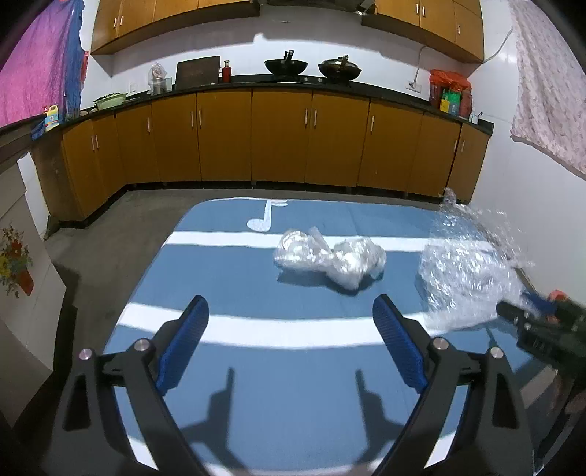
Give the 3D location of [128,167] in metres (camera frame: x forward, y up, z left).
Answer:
(1.410, 0.589, 1.329)

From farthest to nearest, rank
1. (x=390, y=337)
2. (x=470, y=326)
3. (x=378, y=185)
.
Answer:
(x=378, y=185) → (x=470, y=326) → (x=390, y=337)

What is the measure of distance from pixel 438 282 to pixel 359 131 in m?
1.395

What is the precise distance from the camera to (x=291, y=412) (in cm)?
12.5

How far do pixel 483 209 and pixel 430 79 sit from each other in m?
1.280

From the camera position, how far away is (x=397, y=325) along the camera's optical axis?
8.1 cm

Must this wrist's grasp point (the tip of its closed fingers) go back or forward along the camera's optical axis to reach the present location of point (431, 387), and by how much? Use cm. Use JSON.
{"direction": "back", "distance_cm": 8.4}

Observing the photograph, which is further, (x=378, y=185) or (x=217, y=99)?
(x=378, y=185)

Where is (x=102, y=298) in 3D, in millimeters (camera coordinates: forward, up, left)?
(717, -263, 852)

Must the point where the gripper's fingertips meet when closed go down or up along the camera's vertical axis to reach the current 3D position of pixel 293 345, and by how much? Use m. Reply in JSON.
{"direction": "down", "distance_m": 0.052}

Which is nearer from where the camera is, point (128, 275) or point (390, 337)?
point (390, 337)

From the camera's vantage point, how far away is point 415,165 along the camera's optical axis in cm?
144.5

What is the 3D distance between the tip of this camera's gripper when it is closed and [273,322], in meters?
0.072

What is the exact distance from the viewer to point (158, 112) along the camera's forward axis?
1.193 meters

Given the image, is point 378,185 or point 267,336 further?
point 378,185

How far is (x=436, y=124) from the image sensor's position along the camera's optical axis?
123.1cm

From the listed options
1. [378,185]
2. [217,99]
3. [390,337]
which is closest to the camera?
[390,337]

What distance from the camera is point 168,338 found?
71 mm

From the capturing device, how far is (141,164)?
1.409m

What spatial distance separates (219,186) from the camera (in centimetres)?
160.8

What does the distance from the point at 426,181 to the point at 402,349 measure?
1.843 metres

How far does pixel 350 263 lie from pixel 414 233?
0.178 metres

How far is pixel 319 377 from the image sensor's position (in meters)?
0.149

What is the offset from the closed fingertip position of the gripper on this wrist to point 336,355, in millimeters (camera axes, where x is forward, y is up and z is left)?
(34, -60, -37)

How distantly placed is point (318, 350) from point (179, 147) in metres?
1.632

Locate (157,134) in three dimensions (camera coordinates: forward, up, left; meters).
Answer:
(1.286, 0.765, 0.972)

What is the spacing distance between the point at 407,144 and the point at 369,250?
1.529m
